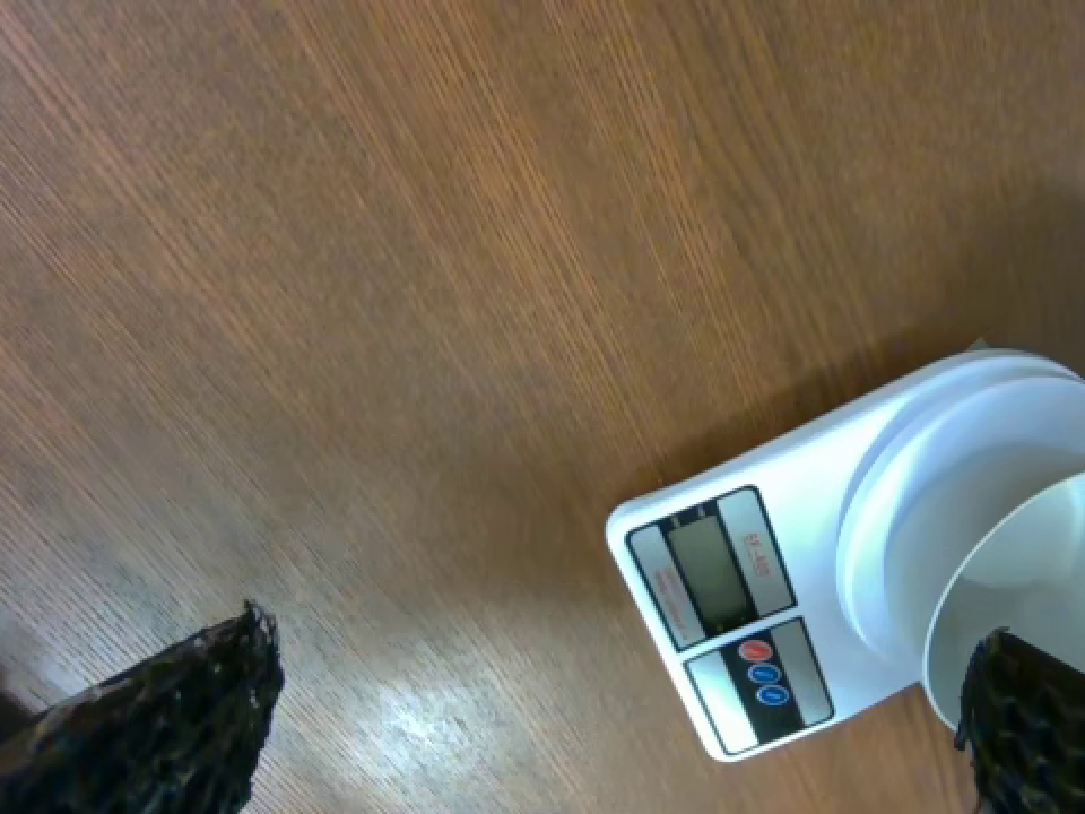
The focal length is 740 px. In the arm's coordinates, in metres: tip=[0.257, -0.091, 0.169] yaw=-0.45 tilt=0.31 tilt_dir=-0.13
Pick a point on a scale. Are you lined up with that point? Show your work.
Scale: pixel (747, 546)
Where the gripper would land: (484, 326)
Offset right in the picture ~ 0.097 m
Offset up in the picture ~ -0.092 m
Picture right, in the arm's axes = (cos(yaw), sin(yaw)) = (cos(-0.45), sin(-0.45)) = (0.900, -0.435)
Picture up, in the arm's axes = (-sin(yaw), cos(yaw)) = (0.435, 0.900)
Move = offset right * picture right + offset up * picture up = 0.097 * (0.900, -0.435) + (-0.092) * (0.435, 0.900) = (0.047, -0.125) m
Goal = tip + move = (0.257, -0.091) + (0.047, -0.125) = (0.304, -0.216) m
Distance to move = sqrt(0.047**2 + (-0.125)**2) = 0.134 m
Lined up (within 0.02 m)? 0.134 >= 0.02, so no
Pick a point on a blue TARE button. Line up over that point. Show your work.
Blue TARE button: pixel (771, 693)
Where the gripper would land: (484, 326)
Offset right in the picture ~ 0.117 m
Offset up in the picture ~ -0.175 m
Picture right, in the arm's axes = (cos(yaw), sin(yaw)) = (cos(-0.45), sin(-0.45)) = (0.900, -0.435)
Picture up, in the arm's axes = (-sin(yaw), cos(yaw)) = (0.435, 0.900)
Move = offset right * picture right + offset up * picture up = 0.117 * (0.900, -0.435) + (-0.175) * (0.435, 0.900) = (0.029, -0.208) m
Goal = tip + move = (0.257, -0.091) + (0.029, -0.208) = (0.286, -0.299) m
Distance to move = sqrt(0.029**2 + (-0.208)**2) = 0.210 m
Already lined up (within 0.02 m)? 0.210 >= 0.02, so no
